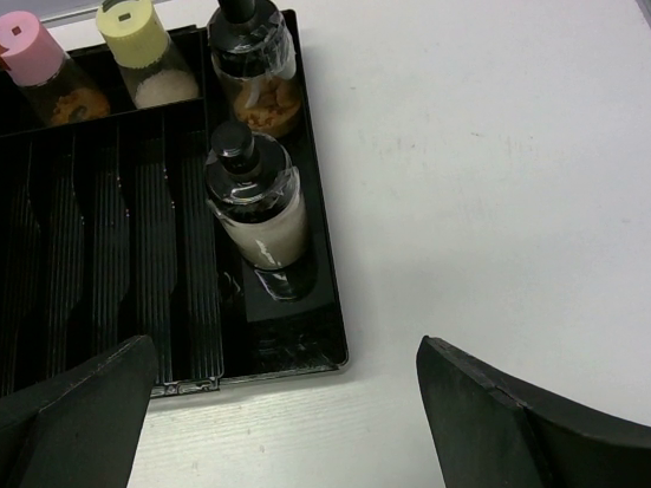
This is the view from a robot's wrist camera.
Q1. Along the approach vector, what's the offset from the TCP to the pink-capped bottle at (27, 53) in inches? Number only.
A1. 11.4

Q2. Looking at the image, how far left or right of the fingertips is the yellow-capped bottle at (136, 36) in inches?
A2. 4.5 left

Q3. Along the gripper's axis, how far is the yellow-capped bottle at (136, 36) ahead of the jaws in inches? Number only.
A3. 11.4

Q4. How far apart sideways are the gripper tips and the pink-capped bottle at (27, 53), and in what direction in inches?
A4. 8.0 left

